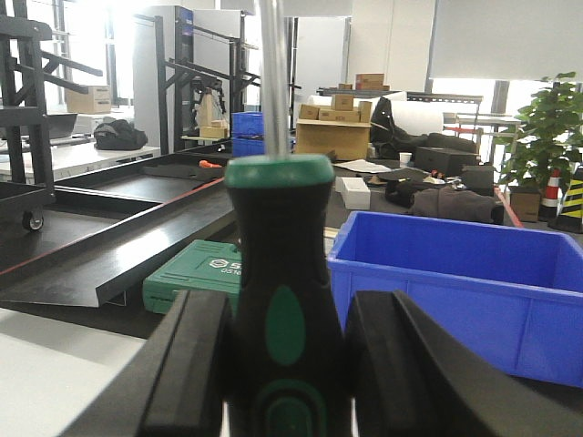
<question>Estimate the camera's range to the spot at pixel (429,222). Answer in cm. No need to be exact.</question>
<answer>105cm</answer>
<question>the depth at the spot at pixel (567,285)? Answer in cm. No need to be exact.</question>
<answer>89cm</answer>
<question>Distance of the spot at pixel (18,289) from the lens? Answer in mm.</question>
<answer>992mm</answer>
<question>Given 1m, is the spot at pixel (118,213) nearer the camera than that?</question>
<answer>no</answer>
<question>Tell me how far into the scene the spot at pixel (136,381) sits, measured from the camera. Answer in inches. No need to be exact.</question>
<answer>3in</answer>
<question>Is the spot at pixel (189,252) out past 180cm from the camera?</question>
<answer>no</answer>
